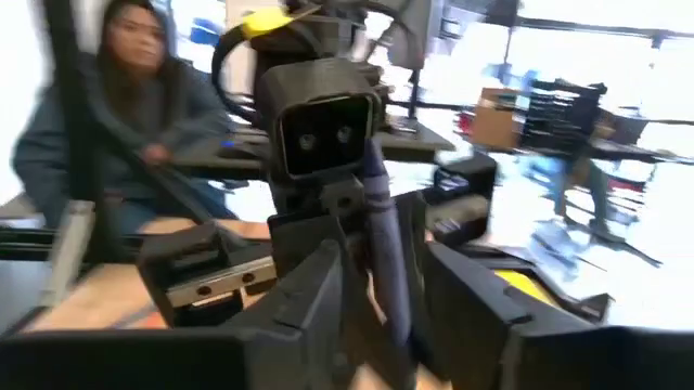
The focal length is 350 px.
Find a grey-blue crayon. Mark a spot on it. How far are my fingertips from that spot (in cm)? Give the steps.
Where the fingertips would meet: pixel (387, 254), depth ~ 10.9 cm
Grey-blue crayon: pixel (384, 226), depth ~ 15.5 cm
Forward = object depth - fingertip depth = 15.5 - 10.9 = 4.6 cm
Right of the fingertips ~ 0.3 cm
Down from the fingertips ~ -0.4 cm
Total distance = sqrt(forward**2 + right**2 + down**2) = sqrt(4.6**2 + 0.3**2 + (-0.4)**2) = 4.6 cm
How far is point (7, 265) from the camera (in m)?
0.54
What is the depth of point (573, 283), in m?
2.21
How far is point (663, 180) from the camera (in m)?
2.66
